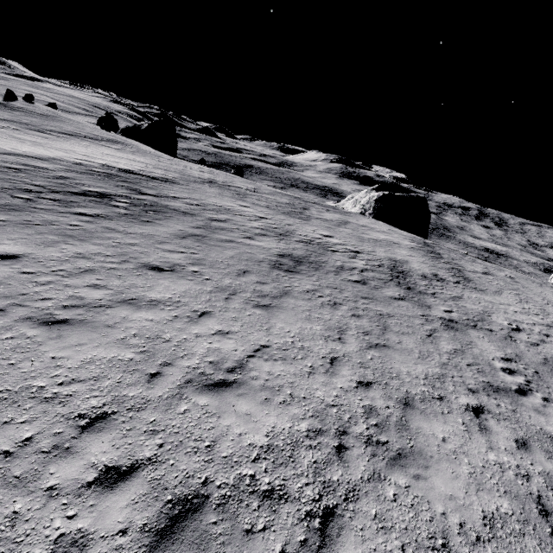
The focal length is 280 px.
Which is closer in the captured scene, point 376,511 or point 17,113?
point 376,511

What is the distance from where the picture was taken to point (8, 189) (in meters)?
13.3

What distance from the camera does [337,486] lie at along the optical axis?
15.8ft

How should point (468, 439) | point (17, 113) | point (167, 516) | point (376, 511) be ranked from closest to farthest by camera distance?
point (167, 516) < point (376, 511) < point (468, 439) < point (17, 113)

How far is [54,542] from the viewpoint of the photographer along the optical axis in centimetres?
333

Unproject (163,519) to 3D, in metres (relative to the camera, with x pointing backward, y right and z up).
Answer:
(-3.79, -1.55, -3.34)

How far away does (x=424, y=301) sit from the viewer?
49.1 feet

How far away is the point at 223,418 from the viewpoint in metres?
5.44

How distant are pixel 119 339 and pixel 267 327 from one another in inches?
160

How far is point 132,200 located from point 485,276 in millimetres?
28463

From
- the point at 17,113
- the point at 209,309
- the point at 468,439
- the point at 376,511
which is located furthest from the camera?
the point at 17,113

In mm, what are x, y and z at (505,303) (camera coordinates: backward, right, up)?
(-18609, 15382, -1832)

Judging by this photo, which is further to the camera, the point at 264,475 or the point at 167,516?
the point at 264,475

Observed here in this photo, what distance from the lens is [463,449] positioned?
250 inches

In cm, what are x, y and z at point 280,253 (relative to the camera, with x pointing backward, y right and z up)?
(-1584, 22, 131)

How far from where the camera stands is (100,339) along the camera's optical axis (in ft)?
21.2

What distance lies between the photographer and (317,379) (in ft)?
23.5

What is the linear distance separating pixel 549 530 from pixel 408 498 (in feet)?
9.14

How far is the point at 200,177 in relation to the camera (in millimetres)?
31656

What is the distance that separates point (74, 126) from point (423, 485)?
54.6 m

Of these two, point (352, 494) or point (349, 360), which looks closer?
point (352, 494)

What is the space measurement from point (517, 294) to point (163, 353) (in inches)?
1027

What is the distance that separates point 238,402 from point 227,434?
0.77m
